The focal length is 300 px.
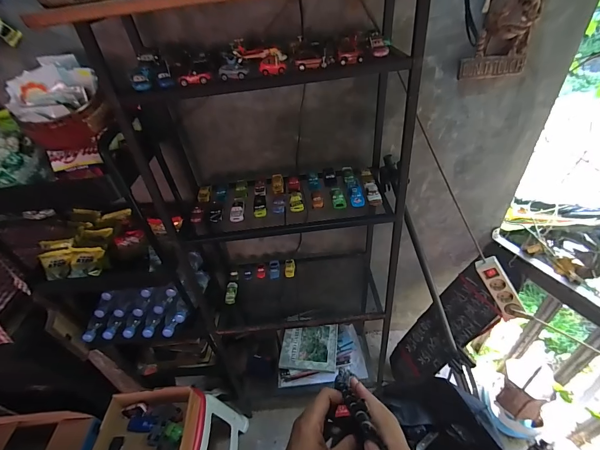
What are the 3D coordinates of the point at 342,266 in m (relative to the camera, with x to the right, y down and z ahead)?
(0.184, 0.179, 1.289)

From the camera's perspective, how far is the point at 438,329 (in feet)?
4.324

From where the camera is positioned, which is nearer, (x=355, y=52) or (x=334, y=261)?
(x=355, y=52)

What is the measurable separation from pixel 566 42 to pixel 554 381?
117.5cm

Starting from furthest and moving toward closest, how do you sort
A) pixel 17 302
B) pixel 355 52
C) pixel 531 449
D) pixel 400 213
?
pixel 531 449 → pixel 17 302 → pixel 400 213 → pixel 355 52

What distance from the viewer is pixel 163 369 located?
4.130 ft

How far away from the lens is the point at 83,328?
1.041 metres

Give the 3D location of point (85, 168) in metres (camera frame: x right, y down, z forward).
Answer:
(-0.468, -0.124, 0.647)

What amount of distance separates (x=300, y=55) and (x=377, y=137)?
0.357 meters

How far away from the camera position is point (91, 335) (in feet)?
3.275

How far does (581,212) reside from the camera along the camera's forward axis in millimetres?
1847

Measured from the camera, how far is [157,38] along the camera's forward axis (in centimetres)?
70.9

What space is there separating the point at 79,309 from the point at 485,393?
1678 millimetres

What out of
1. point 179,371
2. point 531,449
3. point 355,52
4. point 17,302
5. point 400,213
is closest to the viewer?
point 355,52

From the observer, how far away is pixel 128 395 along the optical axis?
955 millimetres

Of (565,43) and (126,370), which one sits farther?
(126,370)

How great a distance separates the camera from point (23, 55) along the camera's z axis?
0.750m

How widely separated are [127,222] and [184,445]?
2.259 feet

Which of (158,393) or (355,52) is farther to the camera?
(158,393)

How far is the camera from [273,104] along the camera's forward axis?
0.834 meters

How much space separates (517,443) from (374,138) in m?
1.398

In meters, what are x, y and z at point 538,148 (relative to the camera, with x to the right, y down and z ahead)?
(1.754, -0.559, 2.180)

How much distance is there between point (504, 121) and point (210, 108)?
86.0 cm
